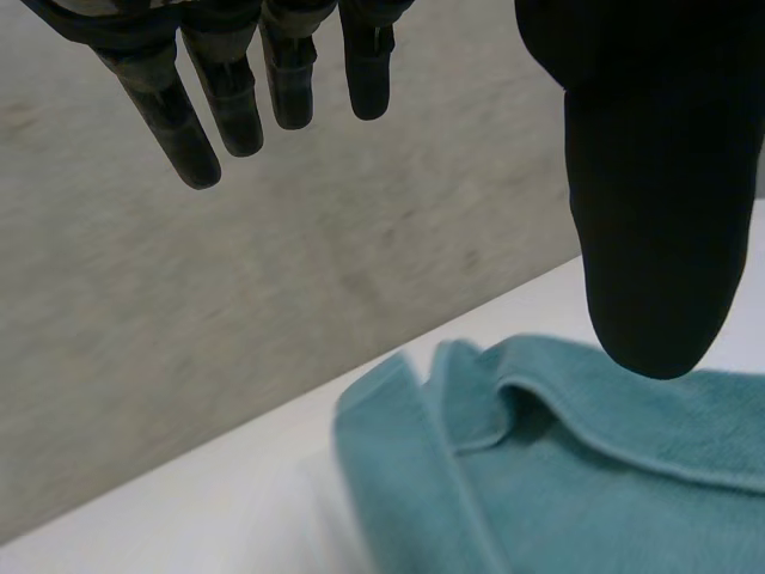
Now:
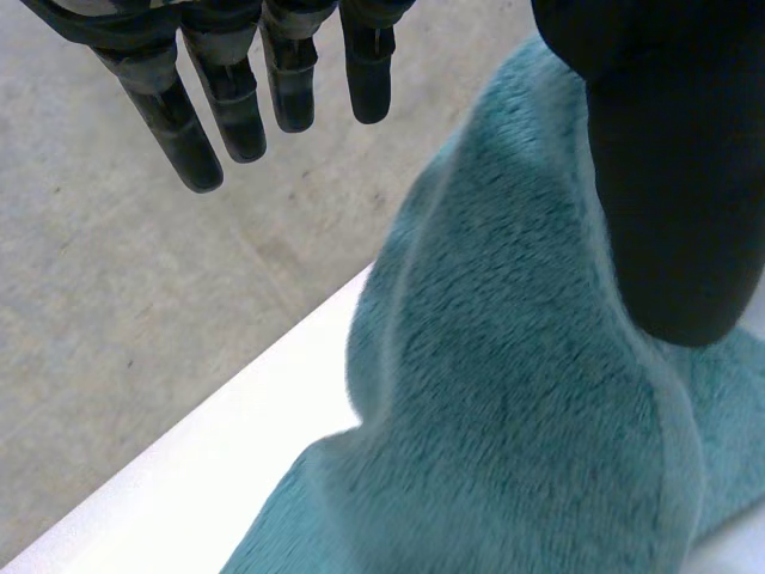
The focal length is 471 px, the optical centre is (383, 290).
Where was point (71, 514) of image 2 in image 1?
[78, 511]
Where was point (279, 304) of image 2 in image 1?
[347, 341]
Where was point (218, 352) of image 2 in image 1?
[274, 374]
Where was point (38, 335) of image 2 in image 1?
[105, 311]
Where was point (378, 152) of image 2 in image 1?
[482, 211]
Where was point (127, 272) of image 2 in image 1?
[209, 269]
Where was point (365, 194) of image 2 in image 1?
[460, 249]
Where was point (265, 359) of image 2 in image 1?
[321, 395]
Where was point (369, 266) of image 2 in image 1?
[447, 323]
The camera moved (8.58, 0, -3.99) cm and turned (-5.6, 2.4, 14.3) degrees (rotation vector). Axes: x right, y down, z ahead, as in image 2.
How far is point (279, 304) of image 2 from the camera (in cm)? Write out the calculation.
Same point in image 1: (347, 341)
Lens distortion: small
Without the rotation = (347, 341) rotated by (5.6, -2.4, -14.3) degrees = (336, 305)
Shift in x = 336 − 279 = 57 px
Pixels from centre = 336 − 383 = -47 px
Depth = (focal length × move right − pixels from centre × move ahead) / shift = (471 × 8.58 − (-47) × (-3.99)) / 57 = (4041.18 − 187.53) / 57 = 3853.65 / 57 = 67.6 cm
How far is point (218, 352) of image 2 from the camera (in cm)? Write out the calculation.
Same point in image 1: (274, 374)
Lens distortion: small
Without the rotation = (274, 374) rotated by (5.6, -2.4, -14.3) degrees = (273, 355)
Shift in x = 273 − 218 = 55 px
Pixels from centre = 273 − 383 = -110 px
Depth = (focal length × move right − pixels from centre × move ahead) / shift = (471 × 8.58 − (-110) × (-3.99)) / 55 = (4041.18 − 438.9) / 55 = 3602.28 / 55 = 65.5 cm
